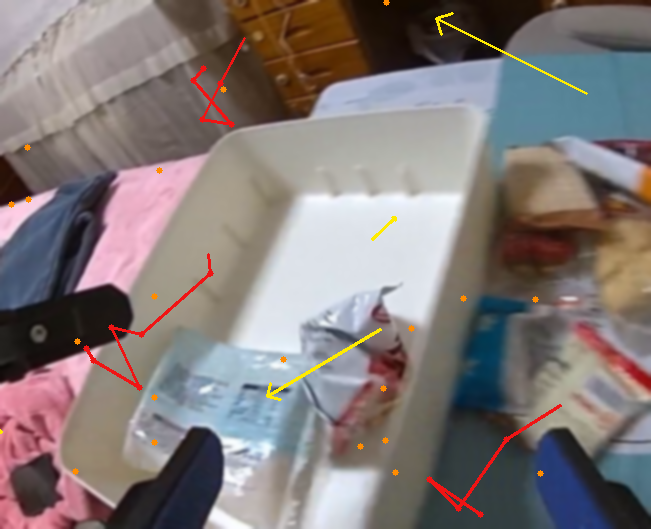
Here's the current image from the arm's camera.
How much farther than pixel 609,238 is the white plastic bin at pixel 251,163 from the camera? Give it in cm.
17.2
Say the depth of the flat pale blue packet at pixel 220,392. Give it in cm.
33.4
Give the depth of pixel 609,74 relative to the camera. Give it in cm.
39.1
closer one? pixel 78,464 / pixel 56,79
pixel 78,464
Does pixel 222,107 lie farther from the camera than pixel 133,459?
yes
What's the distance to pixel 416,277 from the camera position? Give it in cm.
34.8
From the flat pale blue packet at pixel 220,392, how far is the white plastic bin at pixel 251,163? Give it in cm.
21.2
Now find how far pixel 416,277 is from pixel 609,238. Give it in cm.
14.0
